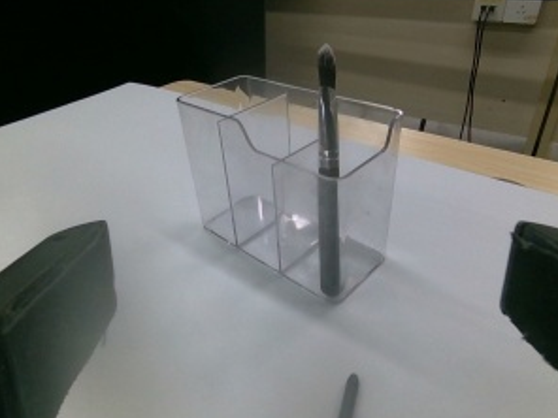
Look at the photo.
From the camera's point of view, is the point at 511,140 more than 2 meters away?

No.

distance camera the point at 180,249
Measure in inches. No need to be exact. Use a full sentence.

From the lens, the point at 180,249 is about 11 inches away.

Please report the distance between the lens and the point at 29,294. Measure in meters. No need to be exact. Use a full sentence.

From the lens, the point at 29,294 is about 0.06 meters away.

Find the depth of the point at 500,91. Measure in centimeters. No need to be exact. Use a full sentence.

The distance from the camera to the point at 500,91 is 127 centimeters.

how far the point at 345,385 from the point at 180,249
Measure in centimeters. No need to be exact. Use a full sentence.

The direct distance between the point at 345,385 and the point at 180,249 works out to 15 centimeters.

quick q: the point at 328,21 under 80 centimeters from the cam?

No.

